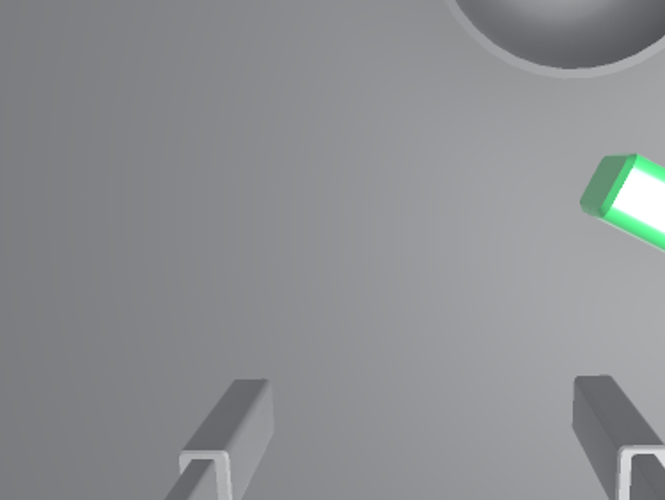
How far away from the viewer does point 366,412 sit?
24.6 cm

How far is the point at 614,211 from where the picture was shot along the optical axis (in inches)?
7.30

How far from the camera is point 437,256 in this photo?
0.761ft

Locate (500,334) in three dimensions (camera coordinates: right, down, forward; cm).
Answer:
(6.5, 3.3, 23.2)

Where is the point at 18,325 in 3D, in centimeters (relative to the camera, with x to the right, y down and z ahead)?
(-12.1, 3.0, 26.4)

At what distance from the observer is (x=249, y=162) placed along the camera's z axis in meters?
0.24

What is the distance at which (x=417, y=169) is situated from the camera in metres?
0.23

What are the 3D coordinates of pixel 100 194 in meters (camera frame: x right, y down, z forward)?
(-0.086, -0.021, 0.250)

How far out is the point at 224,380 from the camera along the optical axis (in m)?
0.25

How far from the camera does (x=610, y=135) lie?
0.704ft

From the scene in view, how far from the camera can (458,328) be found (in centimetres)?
23.5

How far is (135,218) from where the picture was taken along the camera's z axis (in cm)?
24.9
